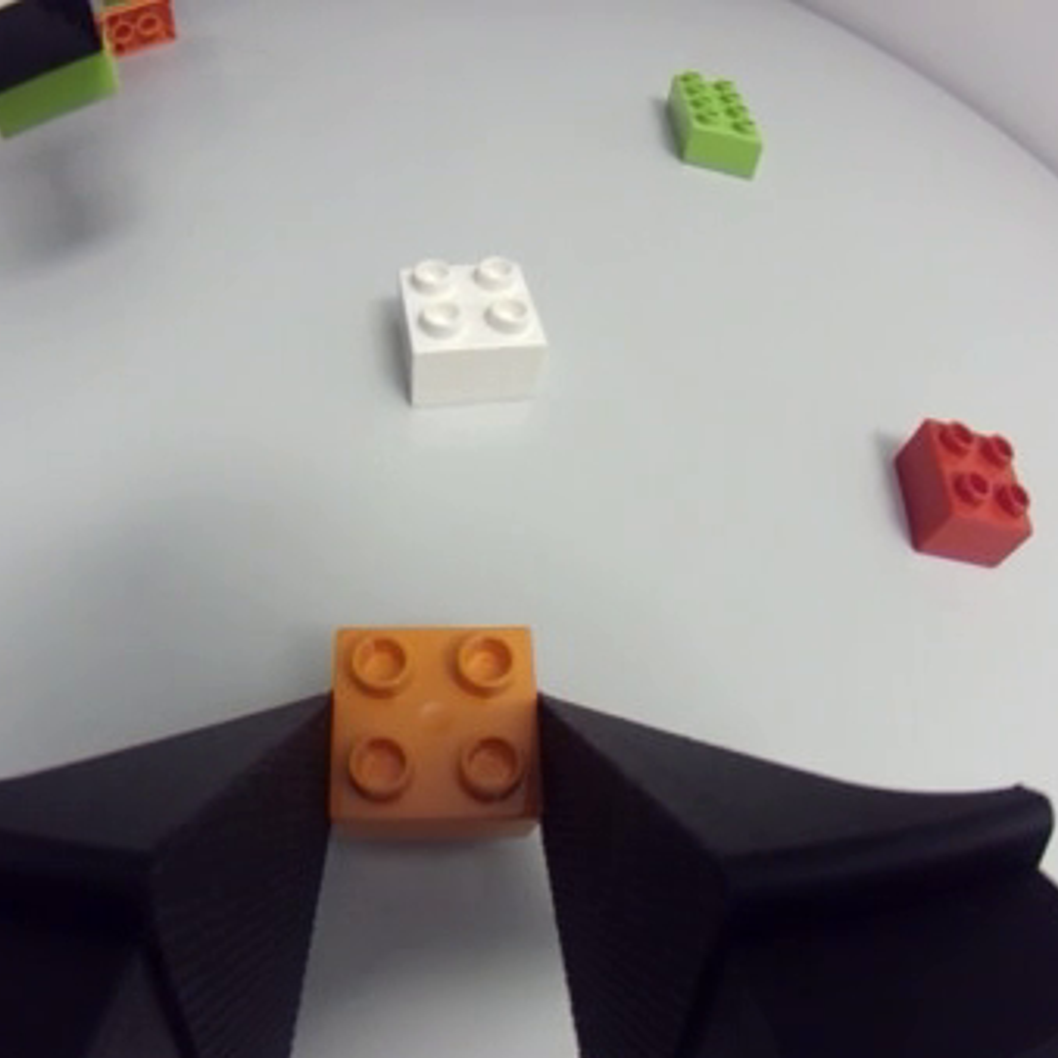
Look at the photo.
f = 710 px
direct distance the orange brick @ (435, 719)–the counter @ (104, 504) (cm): 9.9
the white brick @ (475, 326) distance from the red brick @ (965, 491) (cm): 12.9
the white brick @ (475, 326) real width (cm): 3.3
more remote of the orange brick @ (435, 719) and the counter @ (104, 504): counter
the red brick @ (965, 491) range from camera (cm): 14.2
